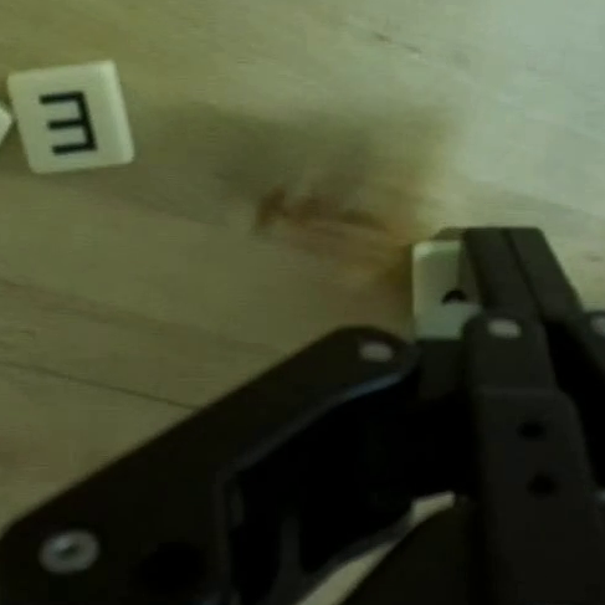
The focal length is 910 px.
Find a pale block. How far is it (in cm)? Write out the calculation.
Pixel: (70, 104)
Edge pixels: (18, 125), (125, 110)
Apparent span = √((125 − 18)² + (125 − 110)²) = 108 px
Actual span ≈ 2.0 cm
Depth = focal length × actual span / apparent span = 910 × 2.0 / 108 = 16.9 cm
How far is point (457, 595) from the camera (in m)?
0.082
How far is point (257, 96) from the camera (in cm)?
16.2
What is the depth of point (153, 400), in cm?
18.9
